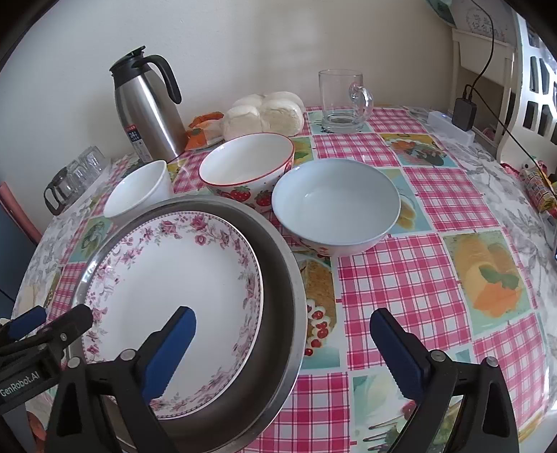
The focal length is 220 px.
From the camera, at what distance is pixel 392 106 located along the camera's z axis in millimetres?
447

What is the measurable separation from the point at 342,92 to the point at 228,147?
21.8cm

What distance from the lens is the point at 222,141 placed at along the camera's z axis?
1.376ft

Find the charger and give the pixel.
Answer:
[465, 114]

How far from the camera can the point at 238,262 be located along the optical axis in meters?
0.170

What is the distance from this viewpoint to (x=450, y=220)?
207mm

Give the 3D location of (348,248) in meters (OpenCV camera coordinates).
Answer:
(0.050, 0.015, 0.153)

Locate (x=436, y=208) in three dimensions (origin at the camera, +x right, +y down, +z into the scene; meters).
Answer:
(0.195, -0.026, 0.223)

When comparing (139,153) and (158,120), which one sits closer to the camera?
(158,120)

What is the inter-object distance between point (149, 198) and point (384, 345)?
27.4 cm

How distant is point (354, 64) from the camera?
429 millimetres

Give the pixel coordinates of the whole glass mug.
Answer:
(343, 99)

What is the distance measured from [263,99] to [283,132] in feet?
0.321

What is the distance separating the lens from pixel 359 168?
0.212 metres

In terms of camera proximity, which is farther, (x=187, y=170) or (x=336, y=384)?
(x=187, y=170)

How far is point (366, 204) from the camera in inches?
8.01

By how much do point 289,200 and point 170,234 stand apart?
4.86 inches

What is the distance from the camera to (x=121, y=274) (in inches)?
7.15

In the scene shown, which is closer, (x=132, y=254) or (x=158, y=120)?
(x=132, y=254)
